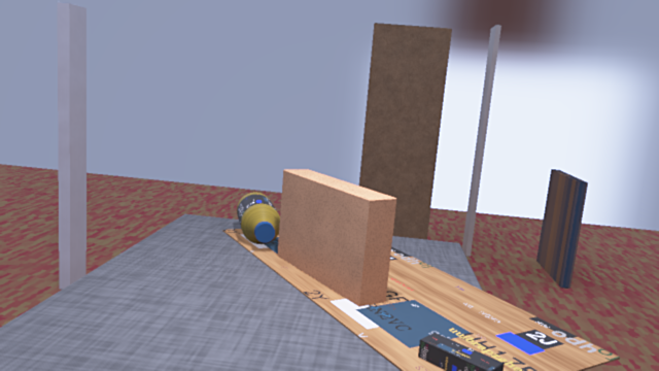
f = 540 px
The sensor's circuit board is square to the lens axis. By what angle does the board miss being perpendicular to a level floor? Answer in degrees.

10

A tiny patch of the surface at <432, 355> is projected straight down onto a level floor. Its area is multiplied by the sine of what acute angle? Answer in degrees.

0

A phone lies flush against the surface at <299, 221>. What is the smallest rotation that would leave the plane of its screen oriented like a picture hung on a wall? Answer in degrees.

0

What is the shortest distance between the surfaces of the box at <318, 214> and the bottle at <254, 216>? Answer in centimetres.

1.4

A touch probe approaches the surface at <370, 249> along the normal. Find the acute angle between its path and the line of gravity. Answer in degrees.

90

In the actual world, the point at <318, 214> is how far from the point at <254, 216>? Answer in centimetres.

15.9

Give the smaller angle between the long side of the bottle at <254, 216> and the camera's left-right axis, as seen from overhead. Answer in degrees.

76

